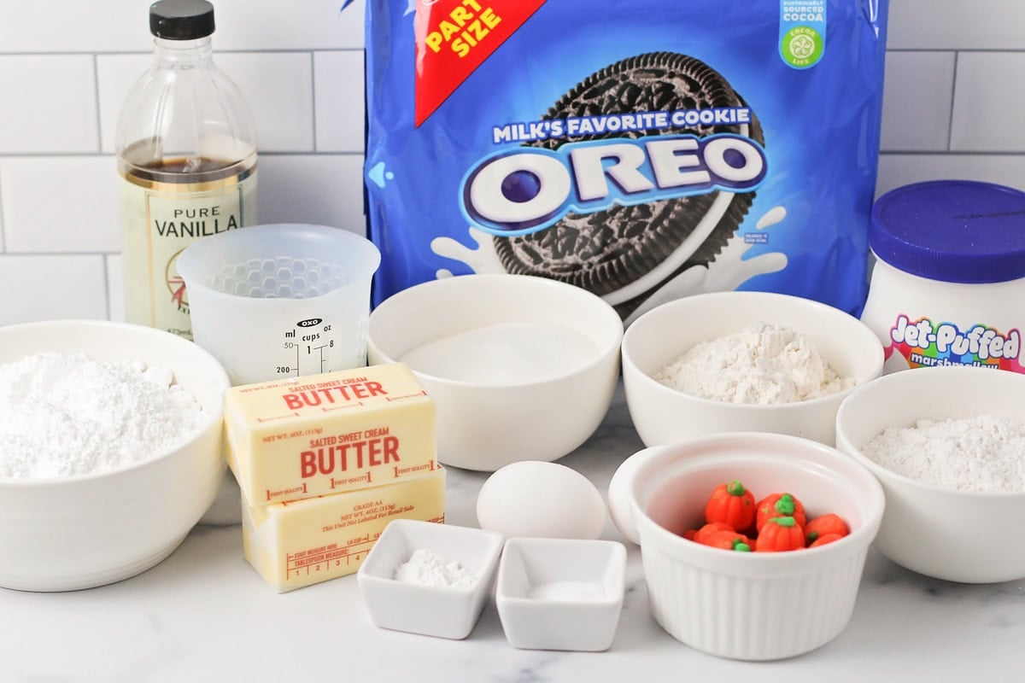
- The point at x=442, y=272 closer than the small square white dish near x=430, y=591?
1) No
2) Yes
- 1) No
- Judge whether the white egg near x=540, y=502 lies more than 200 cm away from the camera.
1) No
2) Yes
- 1) No
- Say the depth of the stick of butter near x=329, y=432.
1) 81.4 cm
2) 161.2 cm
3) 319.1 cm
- 1) 81.4 cm
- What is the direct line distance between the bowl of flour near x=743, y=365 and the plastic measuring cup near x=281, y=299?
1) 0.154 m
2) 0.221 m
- 2) 0.221 m
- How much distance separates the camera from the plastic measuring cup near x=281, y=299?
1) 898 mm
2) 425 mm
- 1) 898 mm
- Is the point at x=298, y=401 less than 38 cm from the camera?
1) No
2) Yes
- 1) No
